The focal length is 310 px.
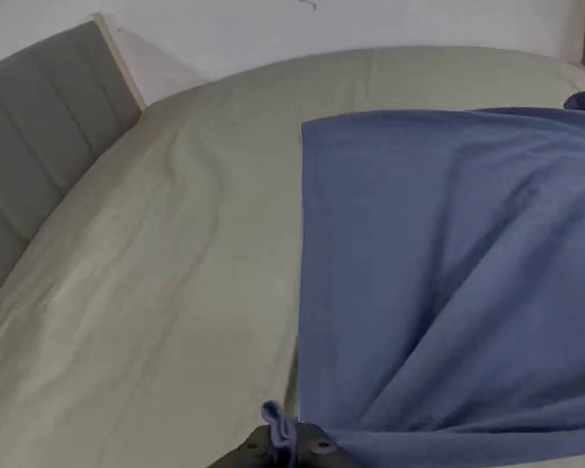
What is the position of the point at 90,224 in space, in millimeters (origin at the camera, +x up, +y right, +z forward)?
(26, -292, 400)

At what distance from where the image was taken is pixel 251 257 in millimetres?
263

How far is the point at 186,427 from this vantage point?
0.165 meters

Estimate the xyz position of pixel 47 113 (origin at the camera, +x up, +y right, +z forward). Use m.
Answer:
(0.298, -0.527, 0.535)

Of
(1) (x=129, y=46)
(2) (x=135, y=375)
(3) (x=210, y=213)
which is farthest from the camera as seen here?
(1) (x=129, y=46)

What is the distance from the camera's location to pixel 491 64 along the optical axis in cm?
59.1

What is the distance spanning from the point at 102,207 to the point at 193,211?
0.667 ft

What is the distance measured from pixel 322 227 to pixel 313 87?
0.422m

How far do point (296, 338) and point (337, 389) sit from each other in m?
0.049

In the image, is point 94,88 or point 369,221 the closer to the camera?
point 369,221

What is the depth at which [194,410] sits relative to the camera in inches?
6.80

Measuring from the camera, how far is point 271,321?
21.2cm

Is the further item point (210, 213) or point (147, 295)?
point (210, 213)

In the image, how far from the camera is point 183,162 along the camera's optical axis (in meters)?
0.449

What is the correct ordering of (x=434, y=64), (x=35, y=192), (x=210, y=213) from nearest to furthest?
(x=210, y=213), (x=35, y=192), (x=434, y=64)

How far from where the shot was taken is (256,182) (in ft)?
1.149

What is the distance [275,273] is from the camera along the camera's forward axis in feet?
0.803

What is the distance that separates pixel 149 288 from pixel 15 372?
198mm

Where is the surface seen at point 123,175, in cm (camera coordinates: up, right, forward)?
(11.2, -28.9, 49.6)

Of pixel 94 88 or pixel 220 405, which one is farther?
pixel 94 88

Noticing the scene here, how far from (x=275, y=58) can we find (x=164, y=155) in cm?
57.0

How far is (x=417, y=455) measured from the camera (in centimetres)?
10.8

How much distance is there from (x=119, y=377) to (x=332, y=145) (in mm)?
324
